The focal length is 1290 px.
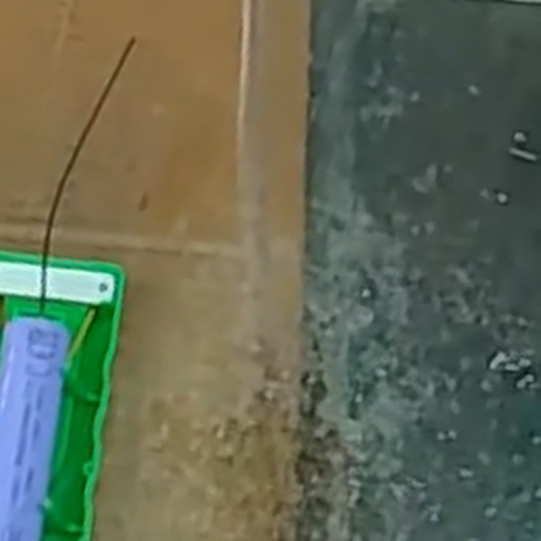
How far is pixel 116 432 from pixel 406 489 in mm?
81

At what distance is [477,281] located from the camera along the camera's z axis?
1.272 feet

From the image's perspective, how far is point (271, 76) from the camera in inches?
15.55

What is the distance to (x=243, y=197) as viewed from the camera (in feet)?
1.257

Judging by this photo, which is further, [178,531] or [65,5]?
[65,5]

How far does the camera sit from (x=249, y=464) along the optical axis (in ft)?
1.168

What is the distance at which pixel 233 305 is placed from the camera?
0.371 meters

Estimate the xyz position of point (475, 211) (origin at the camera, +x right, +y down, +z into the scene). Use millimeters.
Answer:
(61, -18, 395)

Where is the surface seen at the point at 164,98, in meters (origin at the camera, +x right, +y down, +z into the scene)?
(-0.032, -0.052, 0.391)

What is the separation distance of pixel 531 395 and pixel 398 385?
38mm

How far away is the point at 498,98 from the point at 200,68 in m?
0.093

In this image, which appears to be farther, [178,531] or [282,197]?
[282,197]

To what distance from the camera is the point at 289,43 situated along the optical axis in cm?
40.0

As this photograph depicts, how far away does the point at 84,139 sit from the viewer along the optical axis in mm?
385

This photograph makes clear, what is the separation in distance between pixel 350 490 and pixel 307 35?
0.139 metres

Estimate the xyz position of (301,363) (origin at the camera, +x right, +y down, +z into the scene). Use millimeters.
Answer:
(8, 26, 368)

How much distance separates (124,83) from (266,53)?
0.045 metres

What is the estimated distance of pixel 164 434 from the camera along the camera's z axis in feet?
1.163

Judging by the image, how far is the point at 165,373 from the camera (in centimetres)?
36.1

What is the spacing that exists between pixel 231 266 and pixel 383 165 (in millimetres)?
59
